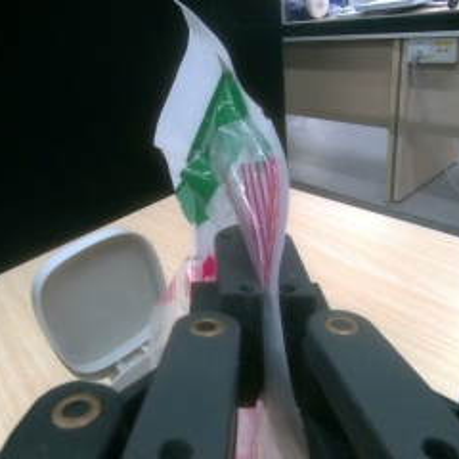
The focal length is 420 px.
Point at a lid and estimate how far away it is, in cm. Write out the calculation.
Location: (98, 284)
Edge pixels: (42, 329), (162, 269)
Apparent size = √((162 − 42)² + (329 − 269)²) = 134 px
Physical size ≈ 7.6 cm
Depth = focal length × physical size / apparent size = 420 × 7.6 / 134 = 23.8 cm
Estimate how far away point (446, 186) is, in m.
1.88
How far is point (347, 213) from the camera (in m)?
0.57
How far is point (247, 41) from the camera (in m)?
1.22
